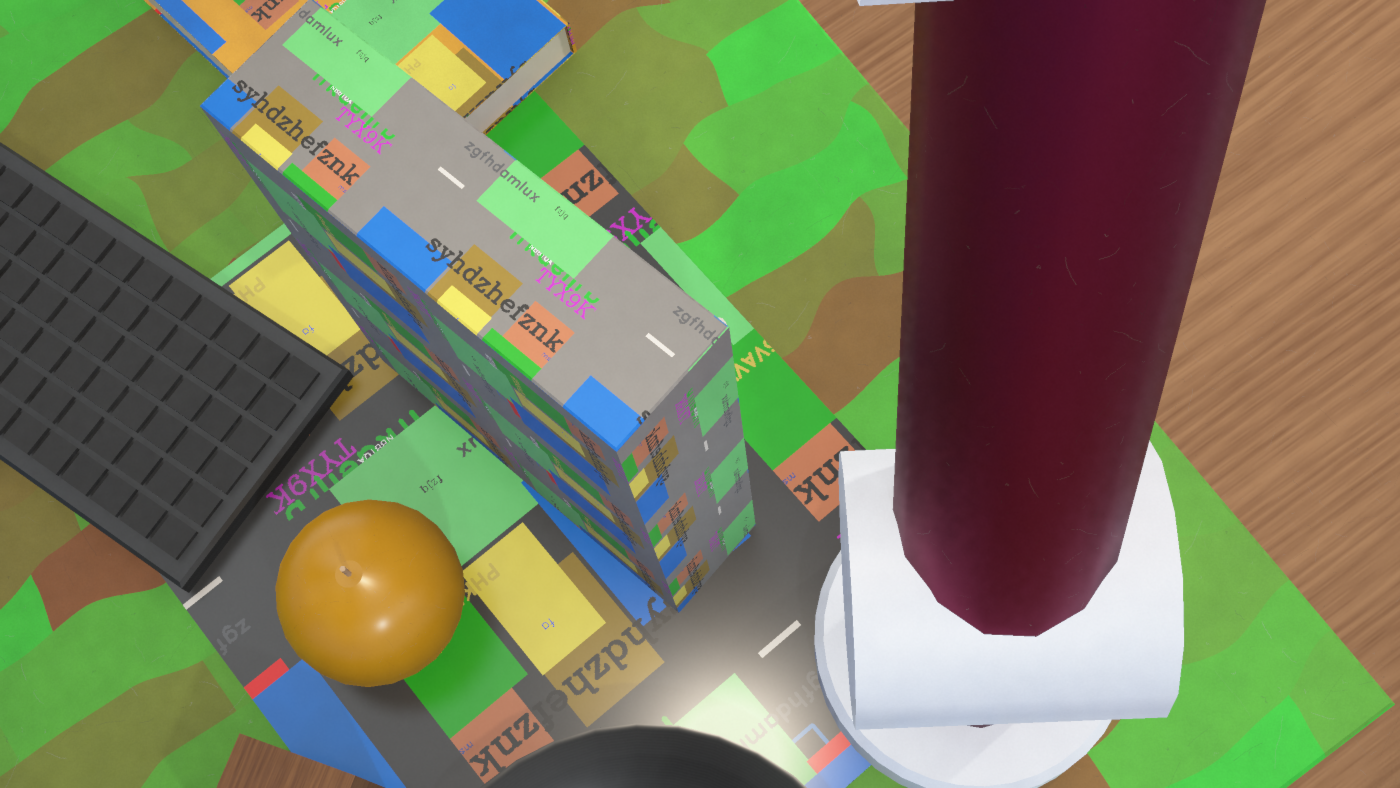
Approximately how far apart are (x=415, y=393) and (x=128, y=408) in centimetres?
13.8

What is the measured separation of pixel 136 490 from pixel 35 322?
0.11 meters

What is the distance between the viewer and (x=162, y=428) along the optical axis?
815 mm

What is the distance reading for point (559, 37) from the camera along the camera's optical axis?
86.6 cm

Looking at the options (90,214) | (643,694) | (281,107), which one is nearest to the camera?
(281,107)

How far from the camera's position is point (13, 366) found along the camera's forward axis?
32.83 inches

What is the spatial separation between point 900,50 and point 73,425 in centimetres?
119.3

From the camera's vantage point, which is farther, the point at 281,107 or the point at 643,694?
the point at 643,694

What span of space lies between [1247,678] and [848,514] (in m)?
0.27

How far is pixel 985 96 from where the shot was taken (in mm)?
388

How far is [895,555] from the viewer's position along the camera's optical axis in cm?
59.1

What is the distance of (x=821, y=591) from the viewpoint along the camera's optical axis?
755 millimetres

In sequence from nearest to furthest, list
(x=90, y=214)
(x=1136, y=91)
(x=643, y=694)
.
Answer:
(x=1136, y=91)
(x=643, y=694)
(x=90, y=214)

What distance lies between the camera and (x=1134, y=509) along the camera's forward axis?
0.59 meters

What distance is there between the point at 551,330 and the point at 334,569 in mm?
227

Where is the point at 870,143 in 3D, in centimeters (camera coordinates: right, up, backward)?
(8.7, 12.8, -86.0)

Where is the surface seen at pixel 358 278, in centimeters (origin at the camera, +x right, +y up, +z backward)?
(-13.2, 4.5, -65.1)

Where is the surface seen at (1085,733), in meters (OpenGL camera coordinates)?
(0.166, -0.146, -0.724)

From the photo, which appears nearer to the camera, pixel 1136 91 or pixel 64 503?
pixel 1136 91

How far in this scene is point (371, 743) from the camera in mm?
777

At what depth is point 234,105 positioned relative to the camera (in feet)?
1.92

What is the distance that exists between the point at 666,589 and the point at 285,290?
26.2 cm
